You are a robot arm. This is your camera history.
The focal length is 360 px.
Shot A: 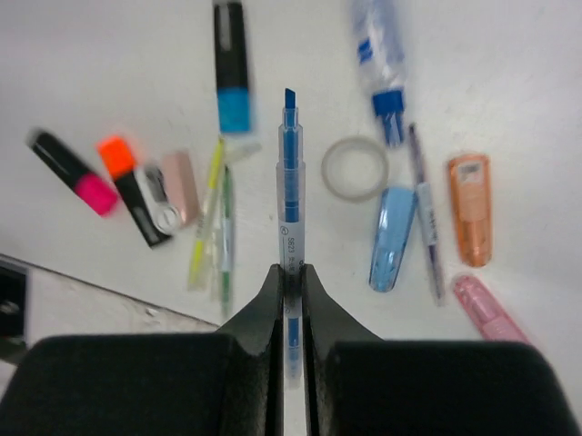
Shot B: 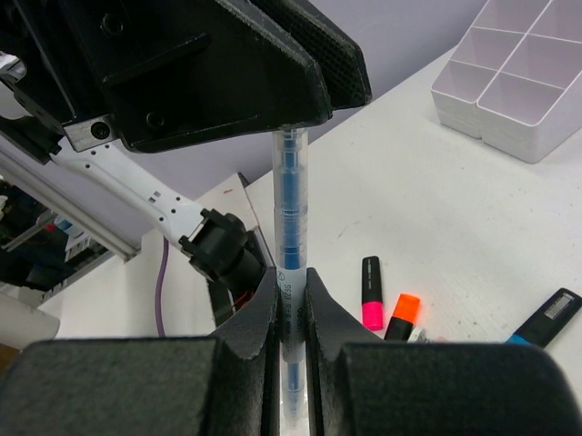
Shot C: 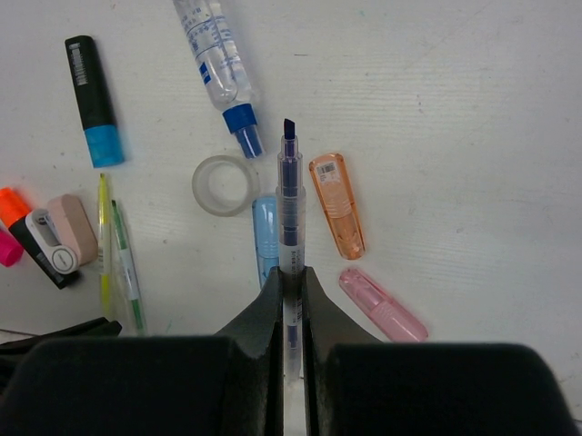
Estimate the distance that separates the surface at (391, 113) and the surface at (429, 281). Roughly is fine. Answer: That's roughly 135 millimetres.
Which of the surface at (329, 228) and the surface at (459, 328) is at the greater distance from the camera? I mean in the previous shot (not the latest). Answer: The surface at (329, 228) is further away.
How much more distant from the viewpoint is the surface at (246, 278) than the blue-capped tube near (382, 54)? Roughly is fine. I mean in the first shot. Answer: The surface at (246, 278) is 79 millimetres farther back.
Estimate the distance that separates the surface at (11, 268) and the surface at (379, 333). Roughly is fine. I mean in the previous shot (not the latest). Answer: The distance is about 1759 millimetres.
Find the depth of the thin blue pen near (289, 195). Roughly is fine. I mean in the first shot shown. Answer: Estimated at 123 millimetres.
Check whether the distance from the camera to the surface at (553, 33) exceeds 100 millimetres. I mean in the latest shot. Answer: yes
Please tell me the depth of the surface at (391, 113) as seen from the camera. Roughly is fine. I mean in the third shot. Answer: The depth is 268 millimetres.
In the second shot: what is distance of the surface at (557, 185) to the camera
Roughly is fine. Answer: Depth: 446 millimetres.
